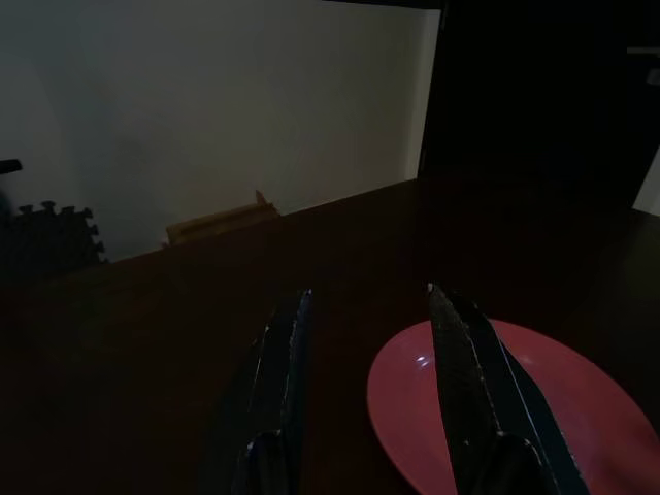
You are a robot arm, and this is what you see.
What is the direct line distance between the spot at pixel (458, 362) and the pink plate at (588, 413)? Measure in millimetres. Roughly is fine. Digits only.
306
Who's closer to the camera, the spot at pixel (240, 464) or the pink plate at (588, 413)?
spot at pixel (240, 464)
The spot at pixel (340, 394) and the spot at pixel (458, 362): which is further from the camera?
spot at pixel (340, 394)
